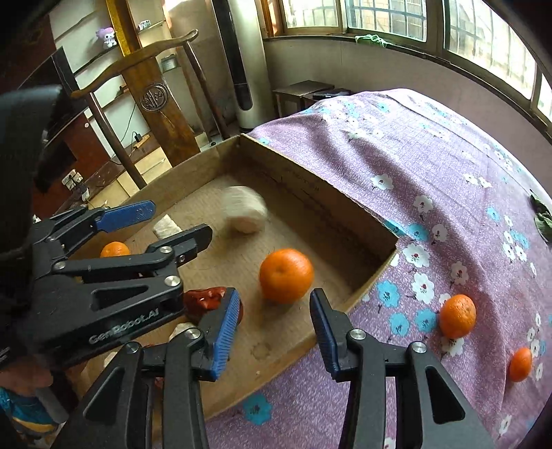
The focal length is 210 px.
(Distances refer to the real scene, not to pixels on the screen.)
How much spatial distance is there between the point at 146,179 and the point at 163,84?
1.09 metres

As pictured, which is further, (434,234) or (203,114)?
(203,114)

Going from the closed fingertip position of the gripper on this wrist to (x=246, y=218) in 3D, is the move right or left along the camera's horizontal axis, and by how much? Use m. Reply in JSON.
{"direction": "left", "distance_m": 0.023}

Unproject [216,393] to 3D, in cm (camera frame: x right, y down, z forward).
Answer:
(-4.1, 11.2, 12.0)

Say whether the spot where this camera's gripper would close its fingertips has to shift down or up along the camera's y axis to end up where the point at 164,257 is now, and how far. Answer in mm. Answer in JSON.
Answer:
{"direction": "up", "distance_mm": 27}

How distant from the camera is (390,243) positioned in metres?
0.13

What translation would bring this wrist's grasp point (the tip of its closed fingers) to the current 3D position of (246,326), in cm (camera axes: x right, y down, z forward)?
(-2.0, 2.8, 1.6)

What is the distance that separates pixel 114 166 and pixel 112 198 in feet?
0.99

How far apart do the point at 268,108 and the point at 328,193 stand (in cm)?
187.1

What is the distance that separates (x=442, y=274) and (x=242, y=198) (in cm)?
18.8

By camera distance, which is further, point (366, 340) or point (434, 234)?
point (434, 234)

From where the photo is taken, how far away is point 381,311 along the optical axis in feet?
0.46

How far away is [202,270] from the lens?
0.568 ft

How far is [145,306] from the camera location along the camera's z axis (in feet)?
0.24

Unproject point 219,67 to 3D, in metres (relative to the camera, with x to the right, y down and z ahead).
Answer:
(-0.458, -1.472, 1.350)

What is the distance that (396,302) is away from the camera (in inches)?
5.52

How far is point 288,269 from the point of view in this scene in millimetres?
123

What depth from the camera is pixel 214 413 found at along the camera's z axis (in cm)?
8.5

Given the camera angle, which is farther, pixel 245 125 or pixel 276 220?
pixel 245 125

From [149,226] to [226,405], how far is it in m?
0.20

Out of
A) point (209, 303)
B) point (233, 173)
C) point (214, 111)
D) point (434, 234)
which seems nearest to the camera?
point (209, 303)

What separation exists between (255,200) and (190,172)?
103mm

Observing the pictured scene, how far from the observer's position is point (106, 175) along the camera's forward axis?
1272 millimetres

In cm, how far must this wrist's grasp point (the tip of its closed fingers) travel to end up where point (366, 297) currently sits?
7.4

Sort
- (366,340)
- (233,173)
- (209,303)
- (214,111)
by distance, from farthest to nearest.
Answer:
(214,111) → (233,173) → (209,303) → (366,340)

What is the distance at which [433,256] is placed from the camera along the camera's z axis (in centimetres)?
15.2

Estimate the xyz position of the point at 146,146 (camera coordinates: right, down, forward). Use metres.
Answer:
(-1.004, -0.723, 1.347)
